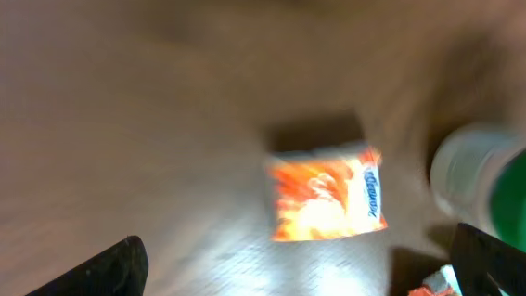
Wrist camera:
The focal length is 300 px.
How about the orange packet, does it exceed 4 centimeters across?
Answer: yes
